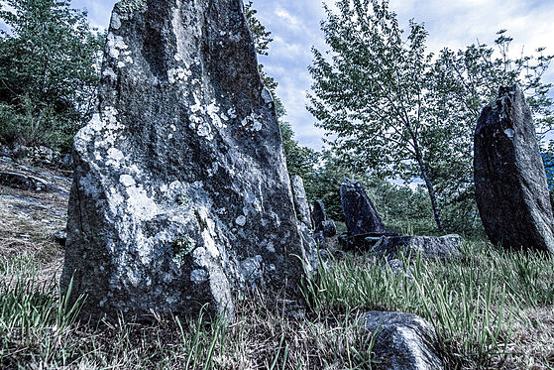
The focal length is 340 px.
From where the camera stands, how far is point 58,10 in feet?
51.0

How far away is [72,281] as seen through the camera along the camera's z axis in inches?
88.0

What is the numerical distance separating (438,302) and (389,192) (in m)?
13.9

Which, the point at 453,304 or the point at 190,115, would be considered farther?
the point at 190,115

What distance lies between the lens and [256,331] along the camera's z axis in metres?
2.19

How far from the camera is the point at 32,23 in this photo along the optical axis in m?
14.4

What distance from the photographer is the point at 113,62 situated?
8.05 ft

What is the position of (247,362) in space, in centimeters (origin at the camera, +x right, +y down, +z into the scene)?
(-13, 85, 178)

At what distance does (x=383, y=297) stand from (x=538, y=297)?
1.35 m

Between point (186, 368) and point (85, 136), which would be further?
point (85, 136)

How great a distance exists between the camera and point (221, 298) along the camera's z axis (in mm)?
2245

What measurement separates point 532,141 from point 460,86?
591cm

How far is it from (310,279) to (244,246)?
20.9 inches

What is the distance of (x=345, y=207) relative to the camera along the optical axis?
8508 mm

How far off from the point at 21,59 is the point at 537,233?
17343mm

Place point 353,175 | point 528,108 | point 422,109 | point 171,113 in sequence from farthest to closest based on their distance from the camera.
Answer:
point 353,175
point 422,109
point 528,108
point 171,113

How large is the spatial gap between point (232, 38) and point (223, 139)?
926 millimetres

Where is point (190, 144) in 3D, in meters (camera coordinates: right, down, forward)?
(-0.62, -0.32, 2.51)

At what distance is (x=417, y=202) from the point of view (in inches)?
562

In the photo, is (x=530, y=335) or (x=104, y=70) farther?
(x=104, y=70)

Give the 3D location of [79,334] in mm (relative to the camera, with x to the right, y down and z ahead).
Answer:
(-1073, 799, 2060)

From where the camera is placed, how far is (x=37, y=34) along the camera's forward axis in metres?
13.8

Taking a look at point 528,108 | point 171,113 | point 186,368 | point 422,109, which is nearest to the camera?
point 186,368
